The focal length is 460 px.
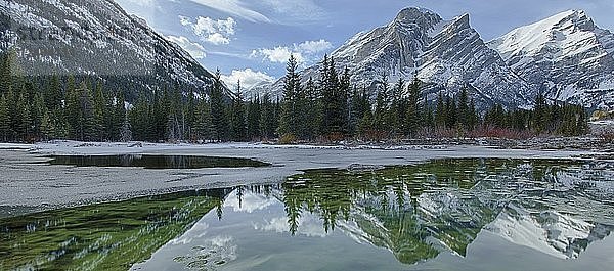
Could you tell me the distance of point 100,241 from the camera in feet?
28.3

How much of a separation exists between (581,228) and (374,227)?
4.25 meters

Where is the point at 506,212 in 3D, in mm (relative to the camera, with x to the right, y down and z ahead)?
(4914, 1895, 11352)

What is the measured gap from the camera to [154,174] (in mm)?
20953

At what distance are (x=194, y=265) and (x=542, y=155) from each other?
3240cm

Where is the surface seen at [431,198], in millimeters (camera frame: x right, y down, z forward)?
(3642, 1859, 13469)

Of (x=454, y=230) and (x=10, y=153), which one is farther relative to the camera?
(x=10, y=153)

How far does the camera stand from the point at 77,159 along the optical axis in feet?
111

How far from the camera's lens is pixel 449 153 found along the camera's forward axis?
3706cm

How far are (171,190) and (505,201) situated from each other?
1031cm

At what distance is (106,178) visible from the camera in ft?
61.9

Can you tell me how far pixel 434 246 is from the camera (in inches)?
327

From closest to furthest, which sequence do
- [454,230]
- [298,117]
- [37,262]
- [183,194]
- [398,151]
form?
[37,262] → [454,230] → [183,194] → [398,151] → [298,117]

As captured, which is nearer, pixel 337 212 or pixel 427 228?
pixel 427 228

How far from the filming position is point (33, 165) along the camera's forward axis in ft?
85.3

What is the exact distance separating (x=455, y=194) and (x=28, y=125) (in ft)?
269

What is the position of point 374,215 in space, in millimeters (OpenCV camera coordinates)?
(1637, 1949, 11227)

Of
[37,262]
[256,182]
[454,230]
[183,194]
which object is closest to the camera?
[37,262]

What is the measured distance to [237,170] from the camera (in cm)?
2284

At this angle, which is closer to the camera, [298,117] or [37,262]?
[37,262]

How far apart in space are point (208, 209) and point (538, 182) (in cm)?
1225

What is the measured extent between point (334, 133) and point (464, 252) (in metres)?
54.5

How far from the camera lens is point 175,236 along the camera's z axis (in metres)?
9.17
